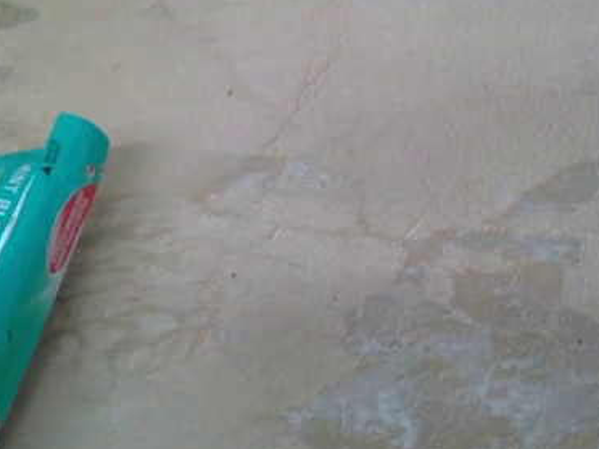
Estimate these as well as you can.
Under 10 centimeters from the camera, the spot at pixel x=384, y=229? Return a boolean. False
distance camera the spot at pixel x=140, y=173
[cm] It's 21.3 centimeters away.
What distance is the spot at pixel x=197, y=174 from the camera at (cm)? Roughly 20.9 centimeters from the viewpoint.
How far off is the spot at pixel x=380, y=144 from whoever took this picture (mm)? Approximately 205 millimeters.
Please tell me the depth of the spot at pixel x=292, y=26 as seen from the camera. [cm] Approximately 24.6 centimeters.
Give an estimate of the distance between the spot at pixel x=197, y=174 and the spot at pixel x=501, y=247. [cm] About 9.8 centimeters, straight-line.
